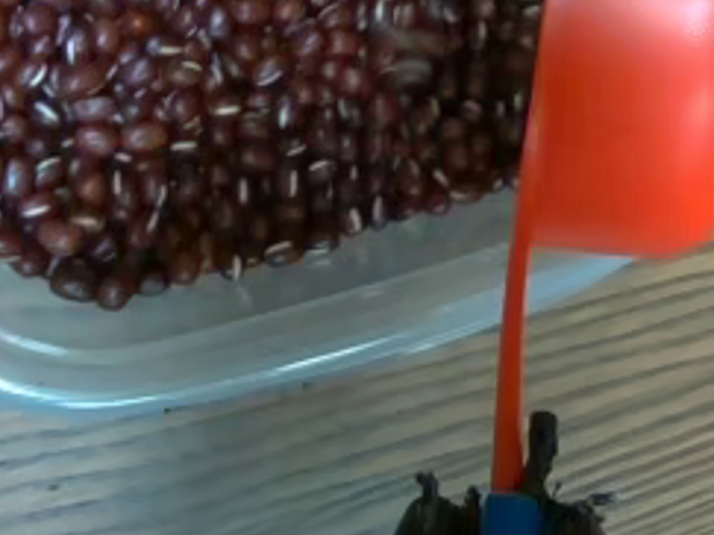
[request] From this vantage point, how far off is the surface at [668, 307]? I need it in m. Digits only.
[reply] 0.247
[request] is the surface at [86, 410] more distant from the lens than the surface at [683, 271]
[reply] no
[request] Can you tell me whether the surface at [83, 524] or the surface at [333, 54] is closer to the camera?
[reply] surface at [333, 54]
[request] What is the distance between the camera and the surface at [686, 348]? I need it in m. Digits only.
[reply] 0.250
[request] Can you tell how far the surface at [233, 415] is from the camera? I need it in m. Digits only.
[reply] 0.237
